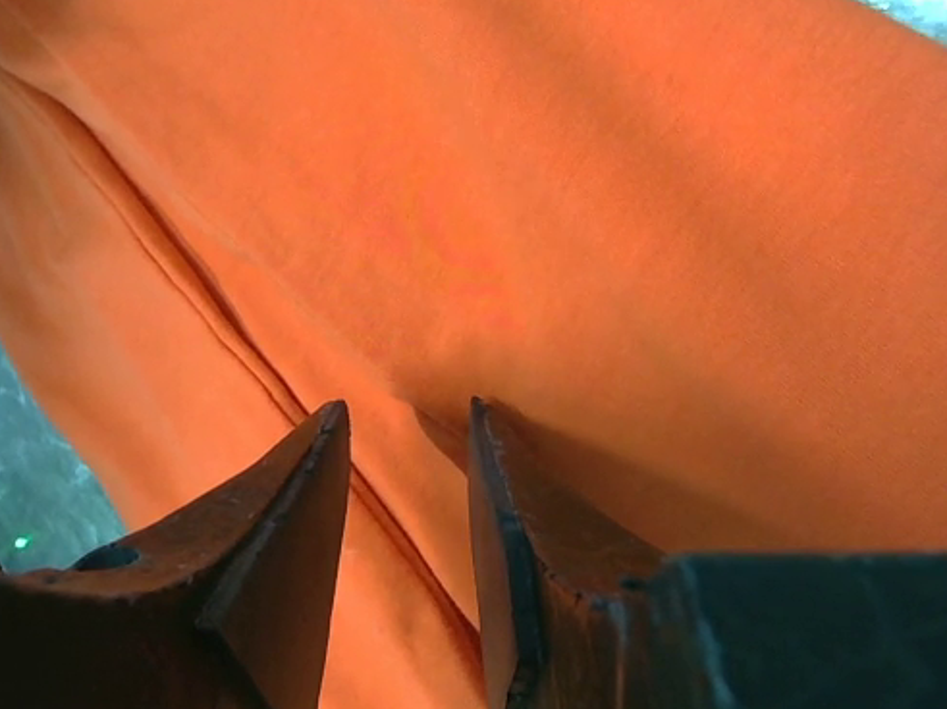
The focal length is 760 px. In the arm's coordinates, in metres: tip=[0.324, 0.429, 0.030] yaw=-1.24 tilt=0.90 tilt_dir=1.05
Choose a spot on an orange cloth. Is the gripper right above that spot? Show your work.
Orange cloth: pixel (274, 141)
Going straight down, the gripper lands at: (431, 409)
Error right in the picture ≈ -0.045 m
Error up in the picture ≈ 0.053 m
Picture right, in the arm's axes = (cos(yaw), sin(yaw)) = (cos(-1.24), sin(-1.24)) = (0.325, -0.946)
Picture up, in the arm's axes = (-sin(yaw), cos(yaw)) = (0.946, 0.325)
Move = error right × picture right + error up × picture up = -0.045 × (0.325, -0.946) + 0.053 × (0.946, 0.325) = (0.036, 0.060) m
Target = tip + move = (0.324, 0.429) + (0.036, 0.060) = (0.360, 0.489) m
Distance to move = √(0.036² + 0.060²) = 0.070 m
Lined up (within 0.02 m)? 0.070 ≥ 0.02, so no
